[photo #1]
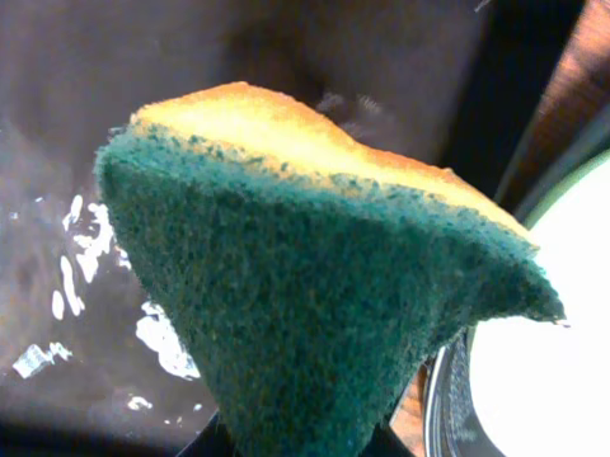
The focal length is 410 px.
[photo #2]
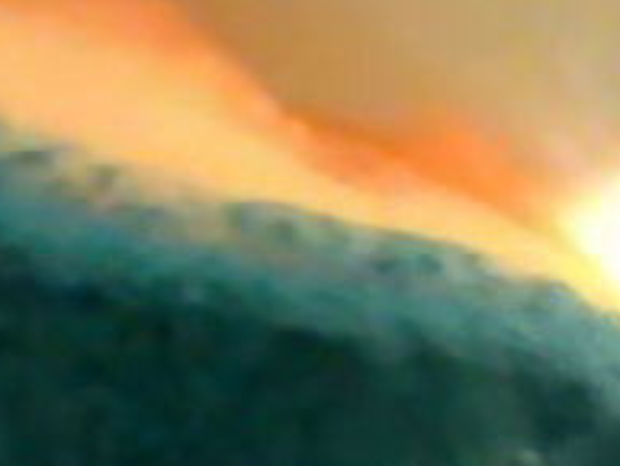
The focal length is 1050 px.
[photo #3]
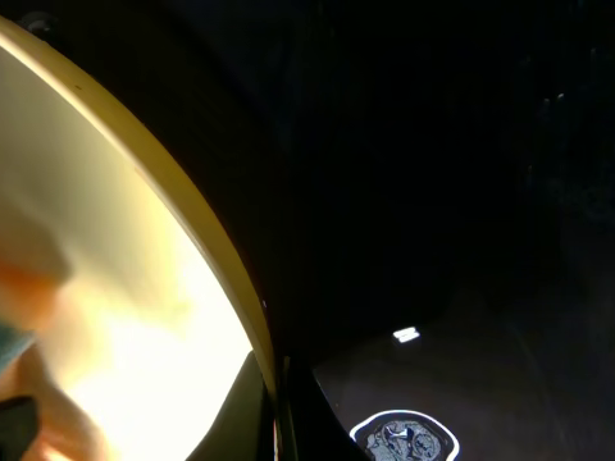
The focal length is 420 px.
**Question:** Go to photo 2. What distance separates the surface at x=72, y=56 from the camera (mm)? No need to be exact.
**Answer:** 69

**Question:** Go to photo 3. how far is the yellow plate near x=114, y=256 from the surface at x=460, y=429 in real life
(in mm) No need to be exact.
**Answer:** 91

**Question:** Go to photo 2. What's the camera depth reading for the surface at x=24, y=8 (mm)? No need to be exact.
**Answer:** 68

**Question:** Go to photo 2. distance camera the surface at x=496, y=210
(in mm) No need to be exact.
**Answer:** 83

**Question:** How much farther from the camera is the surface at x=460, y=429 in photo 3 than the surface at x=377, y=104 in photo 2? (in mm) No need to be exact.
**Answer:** 20

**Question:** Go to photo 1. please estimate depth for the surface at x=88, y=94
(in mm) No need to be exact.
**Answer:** 147

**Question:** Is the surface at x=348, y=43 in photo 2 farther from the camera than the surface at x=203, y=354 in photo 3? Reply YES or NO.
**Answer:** NO

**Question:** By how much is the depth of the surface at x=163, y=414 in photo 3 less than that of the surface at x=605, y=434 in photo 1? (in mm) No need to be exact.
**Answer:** 108

